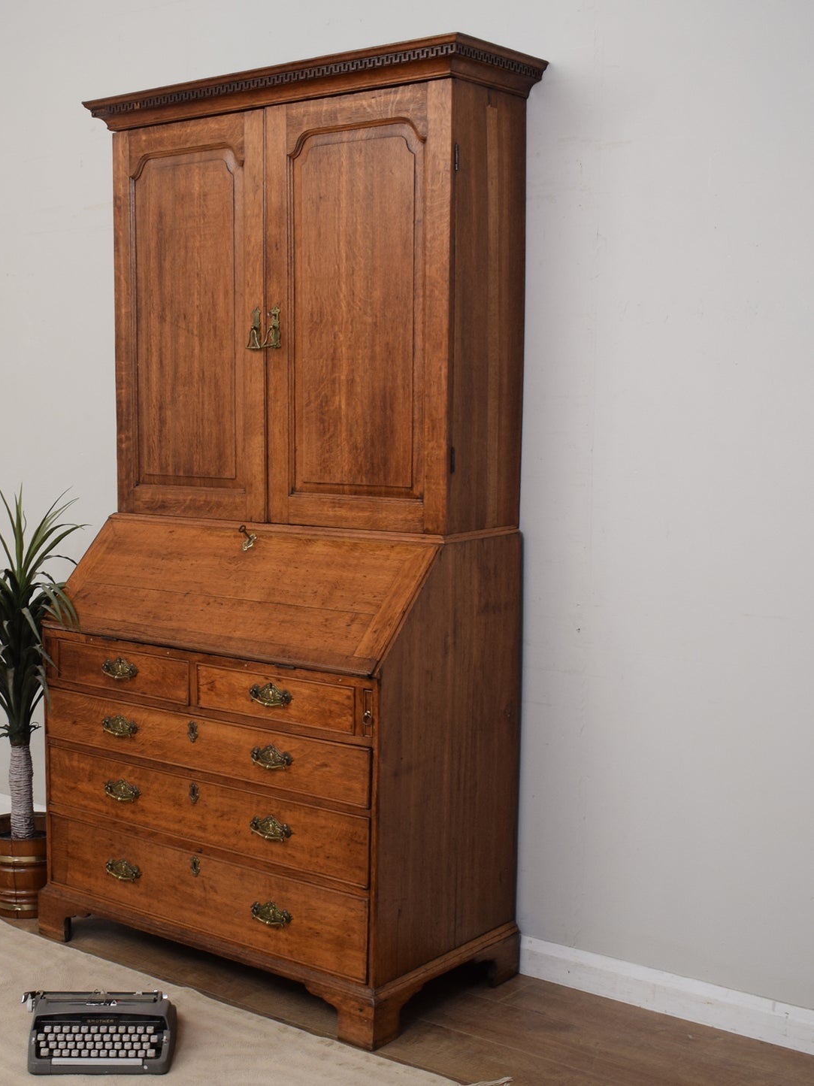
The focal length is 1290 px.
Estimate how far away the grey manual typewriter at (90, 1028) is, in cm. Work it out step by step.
Edge pixels: (30, 1033), (176, 1033)
Physical size ≈ 29.6 cm
Size in pixels = 176 − 30 = 146 px
Depth = focal length × physical size / size in pixels = 1290 × 29.6 / 146 = 261.5 cm
